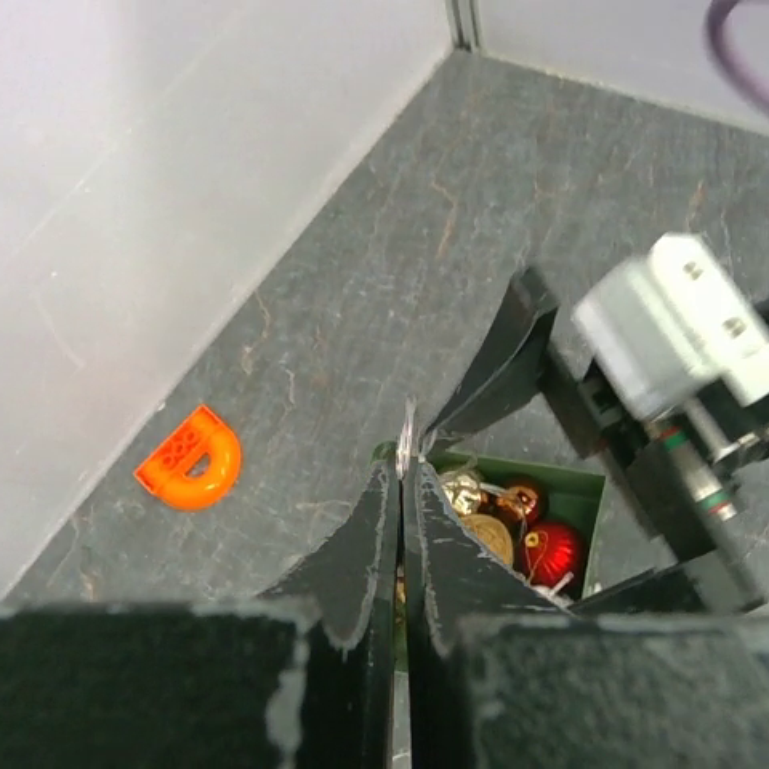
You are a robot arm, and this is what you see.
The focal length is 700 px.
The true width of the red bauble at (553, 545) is 5.1 centimetres.
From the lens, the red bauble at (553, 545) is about 54.3 centimetres away.
